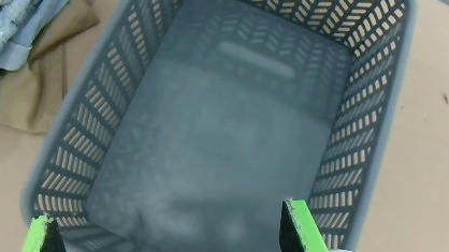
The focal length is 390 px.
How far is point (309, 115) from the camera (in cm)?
41.2
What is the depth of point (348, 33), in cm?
41.6
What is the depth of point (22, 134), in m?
0.366
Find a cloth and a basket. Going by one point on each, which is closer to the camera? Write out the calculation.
Cloth: pixel (0, 43), depth ~ 30.4 cm
Basket: pixel (234, 91), depth ~ 40.7 cm
Comparison: 30.4 < 40.7
Answer: cloth
